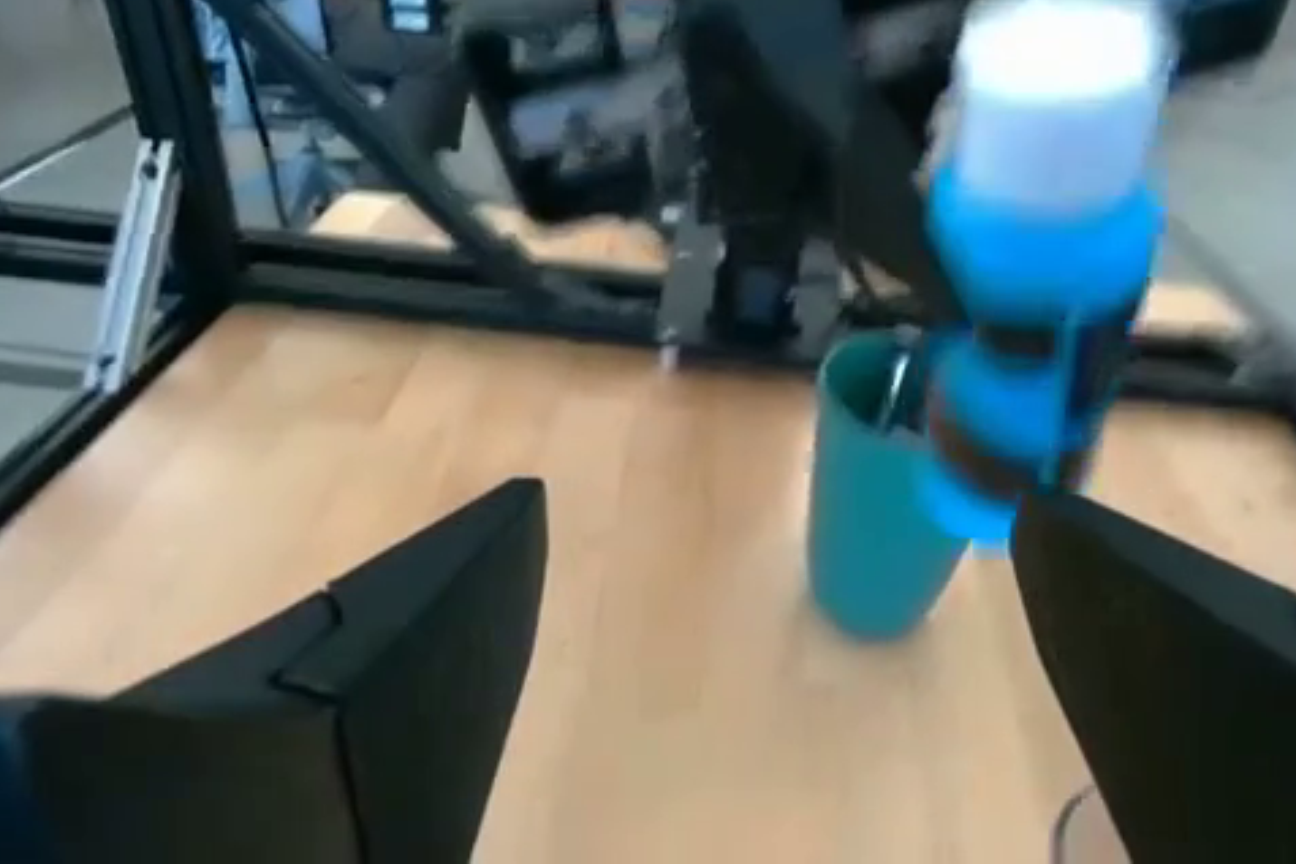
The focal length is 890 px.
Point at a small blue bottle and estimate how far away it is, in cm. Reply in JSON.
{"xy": [1047, 210], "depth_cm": 12.2}
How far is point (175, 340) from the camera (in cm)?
54.2
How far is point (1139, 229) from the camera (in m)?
0.124
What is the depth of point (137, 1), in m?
0.483
